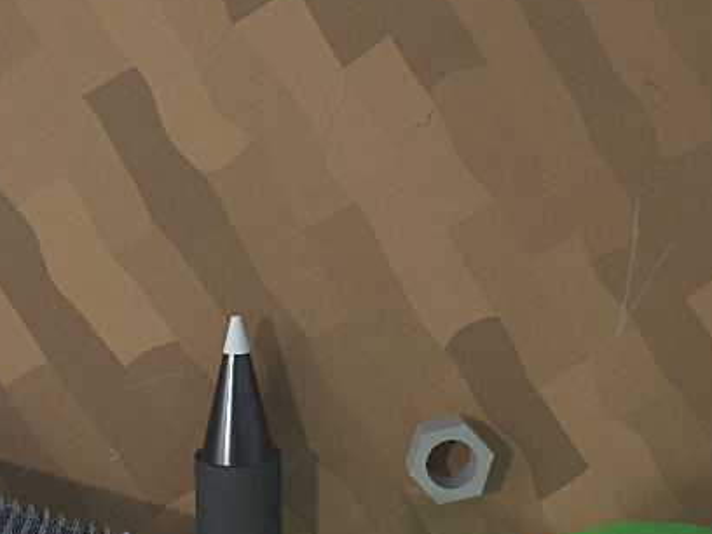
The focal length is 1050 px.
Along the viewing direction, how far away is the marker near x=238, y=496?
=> 8 inches.
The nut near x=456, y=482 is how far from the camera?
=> 9 inches.
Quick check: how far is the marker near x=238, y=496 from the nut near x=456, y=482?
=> 2 inches.
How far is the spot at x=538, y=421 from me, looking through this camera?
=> 9 inches.
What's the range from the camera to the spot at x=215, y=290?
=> 9 inches.
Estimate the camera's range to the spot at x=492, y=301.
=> 9 inches.
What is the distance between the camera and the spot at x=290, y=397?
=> 9 inches.
